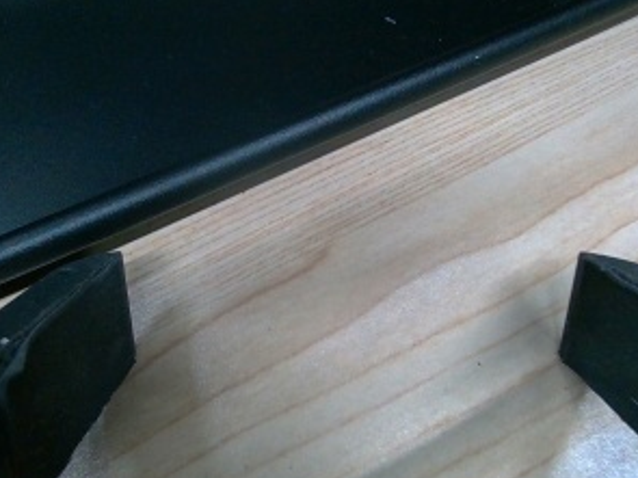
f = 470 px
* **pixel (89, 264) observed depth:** 8.7 cm
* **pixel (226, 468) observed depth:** 11.2 cm
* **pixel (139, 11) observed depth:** 13.9 cm
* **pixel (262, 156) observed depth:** 12.3 cm
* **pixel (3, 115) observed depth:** 12.4 cm
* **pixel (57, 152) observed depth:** 11.9 cm
